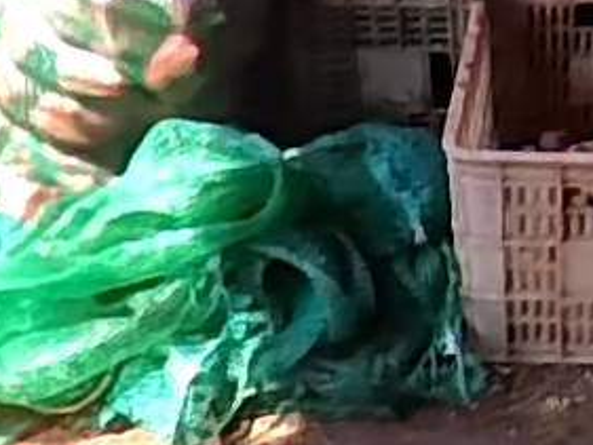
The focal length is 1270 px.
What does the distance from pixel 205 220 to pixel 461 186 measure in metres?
0.290

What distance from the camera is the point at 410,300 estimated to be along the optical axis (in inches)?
59.08

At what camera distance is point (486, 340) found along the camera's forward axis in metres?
1.457

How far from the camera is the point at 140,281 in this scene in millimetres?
1444

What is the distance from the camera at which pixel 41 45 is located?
1658 mm

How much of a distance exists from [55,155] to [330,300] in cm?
49.5

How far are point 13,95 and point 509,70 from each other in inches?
25.87

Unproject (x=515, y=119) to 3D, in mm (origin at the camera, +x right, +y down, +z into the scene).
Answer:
(310, -147, 1786)

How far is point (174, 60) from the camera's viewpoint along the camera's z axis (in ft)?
5.251

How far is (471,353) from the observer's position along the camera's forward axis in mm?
1436

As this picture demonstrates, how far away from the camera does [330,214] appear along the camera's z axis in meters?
1.585

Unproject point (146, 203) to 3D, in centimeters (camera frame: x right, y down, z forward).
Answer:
(-16.6, -2.0, 148.1)

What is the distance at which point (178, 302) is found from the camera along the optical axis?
144.8 centimetres

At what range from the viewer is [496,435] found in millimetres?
1385

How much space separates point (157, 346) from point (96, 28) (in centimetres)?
40.9

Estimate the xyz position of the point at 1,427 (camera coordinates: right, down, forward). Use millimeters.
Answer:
(-320, 226, 1452)
